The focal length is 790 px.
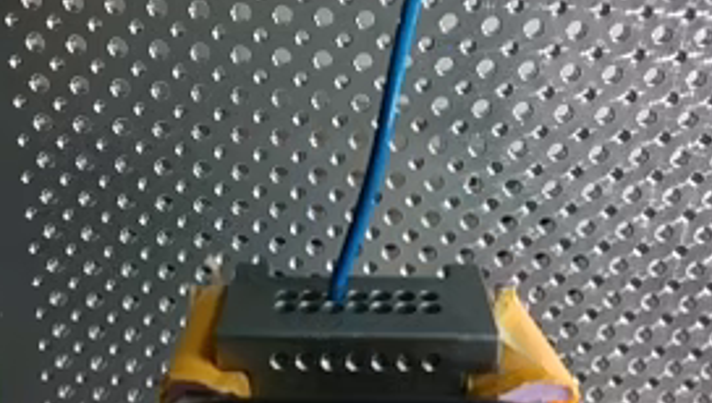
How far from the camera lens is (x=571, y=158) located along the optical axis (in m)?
0.40

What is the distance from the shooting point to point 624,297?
425mm

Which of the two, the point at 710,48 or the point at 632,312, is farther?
the point at 632,312

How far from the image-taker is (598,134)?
0.39 meters

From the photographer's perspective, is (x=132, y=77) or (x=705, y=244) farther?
(x=705, y=244)

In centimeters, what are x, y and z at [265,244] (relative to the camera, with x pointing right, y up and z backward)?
(-4.8, -2.3, -41.8)

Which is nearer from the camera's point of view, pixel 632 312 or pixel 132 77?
pixel 132 77

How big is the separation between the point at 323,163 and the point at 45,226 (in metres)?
0.15

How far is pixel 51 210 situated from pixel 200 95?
0.10 m

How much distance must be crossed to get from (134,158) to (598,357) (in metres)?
0.27

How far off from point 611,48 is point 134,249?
0.863 feet

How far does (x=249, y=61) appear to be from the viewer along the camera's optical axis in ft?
1.26

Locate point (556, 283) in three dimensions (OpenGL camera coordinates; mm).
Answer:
(108, -44, -425)

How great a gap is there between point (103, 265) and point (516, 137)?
22.9 centimetres

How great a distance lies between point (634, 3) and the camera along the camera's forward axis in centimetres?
37.0

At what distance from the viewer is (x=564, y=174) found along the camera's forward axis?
0.40m

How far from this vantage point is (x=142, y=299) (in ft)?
1.42

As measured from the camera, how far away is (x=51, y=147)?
402 millimetres

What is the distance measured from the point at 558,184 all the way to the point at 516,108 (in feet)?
0.15

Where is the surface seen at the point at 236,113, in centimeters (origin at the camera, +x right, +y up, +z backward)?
(-6.0, 4.4, -39.3)

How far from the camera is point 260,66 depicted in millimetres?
385
